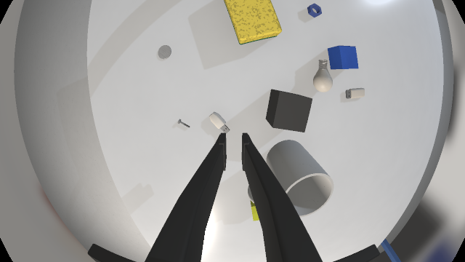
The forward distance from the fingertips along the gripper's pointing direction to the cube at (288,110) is 1.8 inches.
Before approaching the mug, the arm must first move 2.8 inches to the right and 1.3 inches down.
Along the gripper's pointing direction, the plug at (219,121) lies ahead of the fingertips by 3.1 inches.
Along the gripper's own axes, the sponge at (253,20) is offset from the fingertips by 0.9 inches to the right, 5.3 inches up and 2.6 inches forward.
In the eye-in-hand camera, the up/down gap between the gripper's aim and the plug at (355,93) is 2.0 inches up.
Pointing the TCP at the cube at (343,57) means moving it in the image up.
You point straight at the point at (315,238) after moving 9.1 inches to the right and 13.1 inches down.
